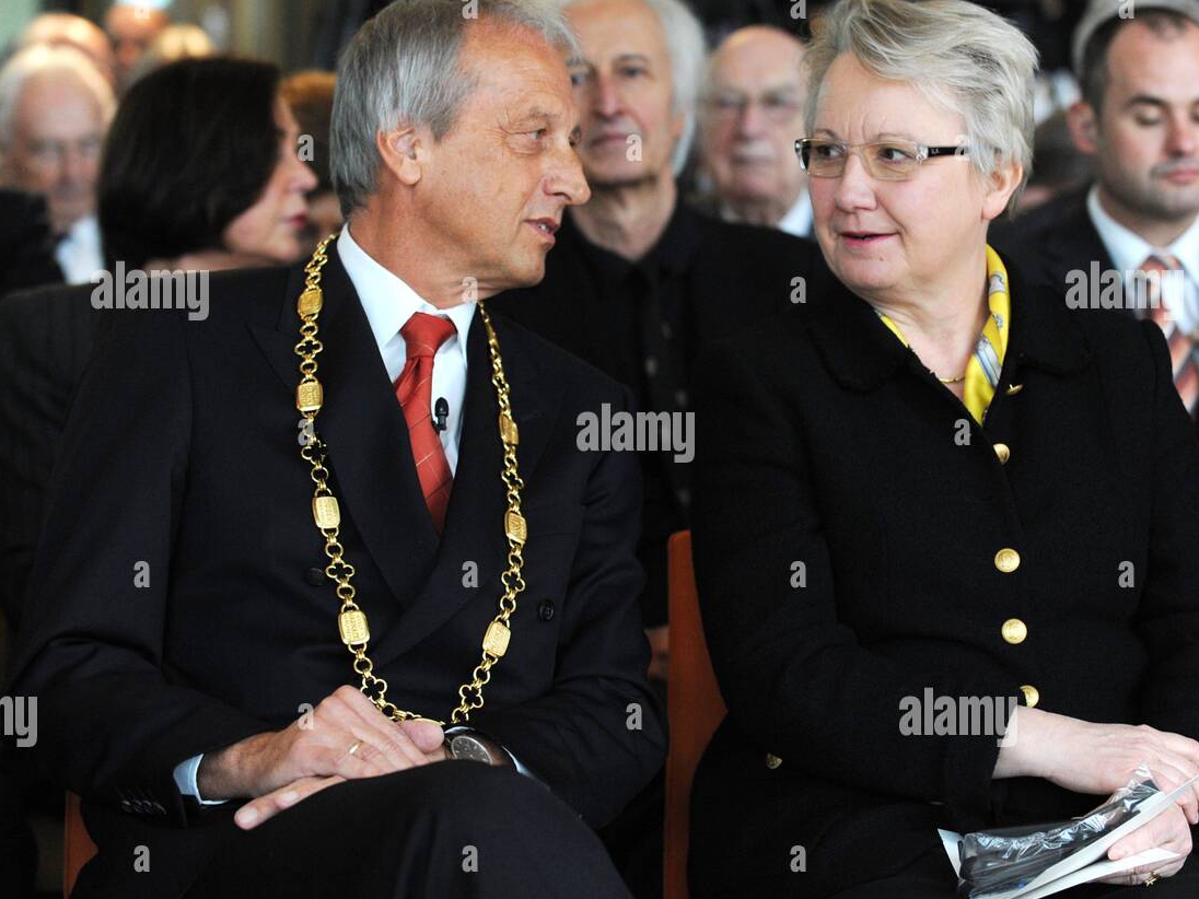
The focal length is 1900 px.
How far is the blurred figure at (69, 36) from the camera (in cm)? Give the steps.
Endpoints: (19, 39), (116, 77)
Physical size ≈ 41.6 cm
Apparent size = √((116 − 19)² + (77 − 39)²) = 104 px
Depth = focal length × physical size ÷ apparent size = 1900 × 41.6 ÷ 104 = 760.0 cm
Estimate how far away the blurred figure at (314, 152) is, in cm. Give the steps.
Endpoints: (305, 69), (313, 247)
Physical size ≈ 37.8 cm
Apparent size = √((313 − 305)² + (247 − 69)²) = 178 px
Depth = focal length × physical size ÷ apparent size = 1900 × 37.8 ÷ 178 = 403.5 cm
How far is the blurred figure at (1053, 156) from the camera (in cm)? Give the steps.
Endpoints: (1067, 111), (1019, 213)
Physical size ≈ 33.4 cm
Apparent size = √((1067 − 1019)² + (213 − 111)²) = 113 px
Depth = focal length × physical size ÷ apparent size = 1900 × 33.4 ÷ 113 = 561.6 cm
